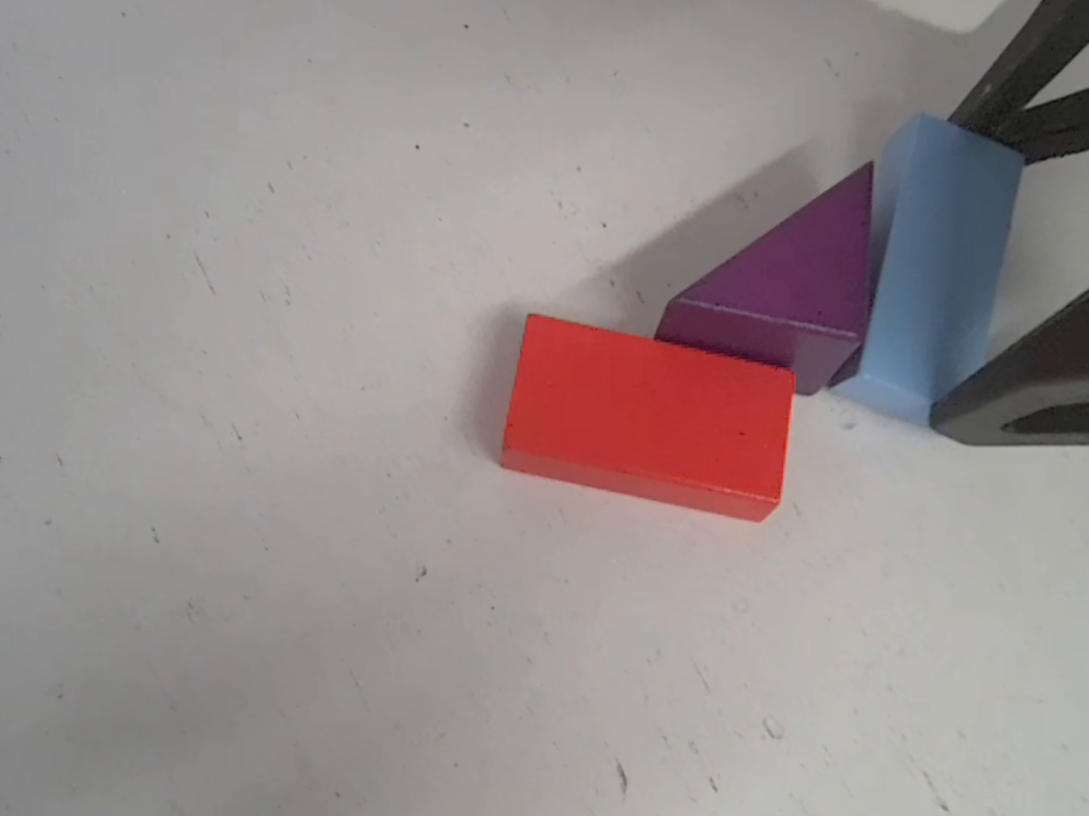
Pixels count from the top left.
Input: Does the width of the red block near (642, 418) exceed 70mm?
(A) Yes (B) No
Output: B
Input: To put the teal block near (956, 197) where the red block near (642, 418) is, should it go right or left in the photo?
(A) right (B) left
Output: B
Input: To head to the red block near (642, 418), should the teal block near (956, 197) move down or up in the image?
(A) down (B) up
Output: A
